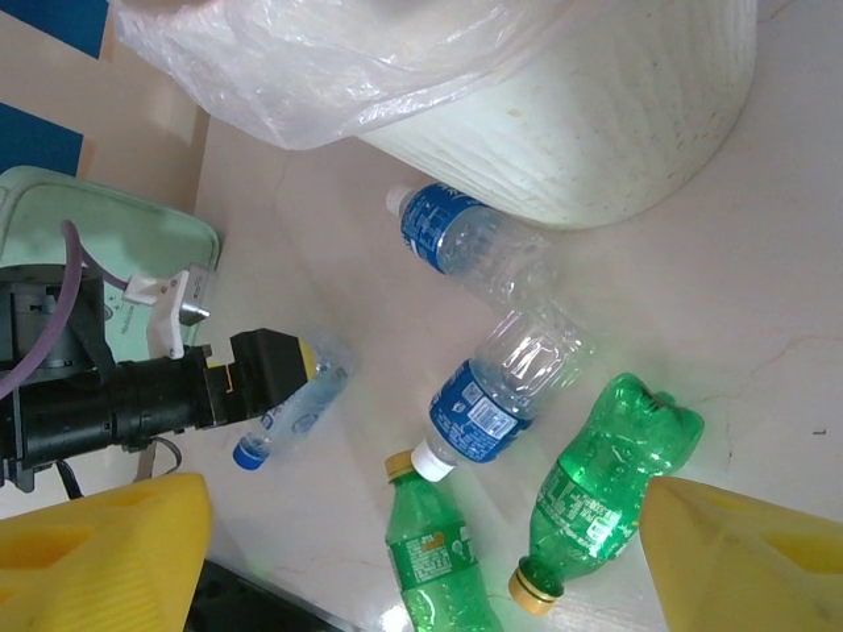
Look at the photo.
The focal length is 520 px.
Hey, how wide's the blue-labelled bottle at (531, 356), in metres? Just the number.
0.061
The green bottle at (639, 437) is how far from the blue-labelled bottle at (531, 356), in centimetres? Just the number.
7.8
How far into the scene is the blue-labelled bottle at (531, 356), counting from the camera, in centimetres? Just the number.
32.9
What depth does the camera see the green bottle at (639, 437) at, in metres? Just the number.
0.291
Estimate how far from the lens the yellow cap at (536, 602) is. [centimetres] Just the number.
32.1
